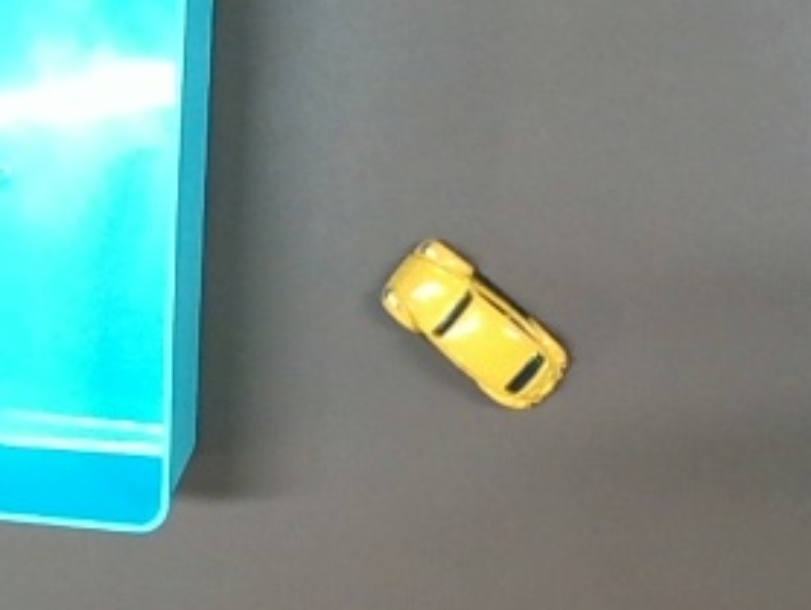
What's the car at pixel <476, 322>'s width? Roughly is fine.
43 mm
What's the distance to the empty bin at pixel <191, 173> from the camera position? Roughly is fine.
558 mm
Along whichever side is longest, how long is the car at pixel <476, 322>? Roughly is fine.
105 mm
